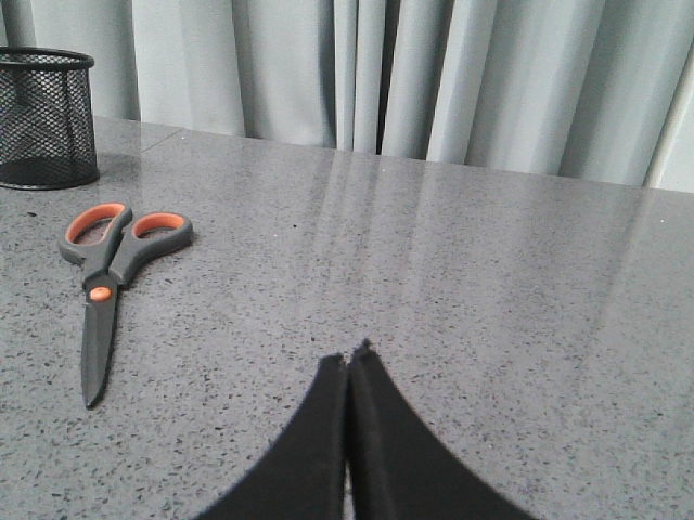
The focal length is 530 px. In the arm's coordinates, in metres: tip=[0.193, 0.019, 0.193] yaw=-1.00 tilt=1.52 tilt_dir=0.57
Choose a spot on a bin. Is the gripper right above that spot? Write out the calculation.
Bin: pixel (45, 117)
Where the gripper would land: below the picture
Gap right in the picture ≈ -0.232 m
Gap up in the picture ≈ 0.325 m
Picture right, in the arm's axes = (cos(yaw), sin(yaw)) = (cos(-1.00), sin(-1.00)) = (0.540, -0.841)
Picture up, in the arm's axes = (-sin(yaw), cos(yaw)) = (0.841, 0.540)
Move = gap right · picture right + gap up · picture up = -0.232 · (0.540, -0.841) + 0.325 · (0.841, 0.540) = (0.148, 0.371) m
Target = tip + move = (0.193, 0.019) + (0.148, 0.371) = (0.341, 0.390) m
Length of the move = √(0.148² + 0.371²) = 0.399 m
Lined up (within 0.02 m)? 0.399 ≥ 0.02, so no
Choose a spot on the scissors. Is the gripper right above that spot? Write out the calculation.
Scissors: pixel (108, 284)
Where the gripper would land: below the picture
Gap right in the picture ≈ -0.128 m
Gap up in the picture ≈ 0.168 m
Picture right, in the arm's axes = (cos(yaw), sin(yaw)) = (cos(-1.00), sin(-1.00)) = (0.540, -0.841)
Picture up, in the arm's axes = (-sin(yaw), cos(yaw)) = (0.841, 0.540)
Move = gap right · picture right + gap up · picture up = -0.128 · (0.540, -0.841) + 0.168 · (0.841, 0.540) = (0.072, 0.198) m
Target = tip + move = (0.193, 0.019) + (0.072, 0.198) = (0.265, 0.217) m
Length of the move = √(0.072² + 0.198²) = 0.211 m
Lined up (within 0.02 m)? 0.211 ≥ 0.02, so no
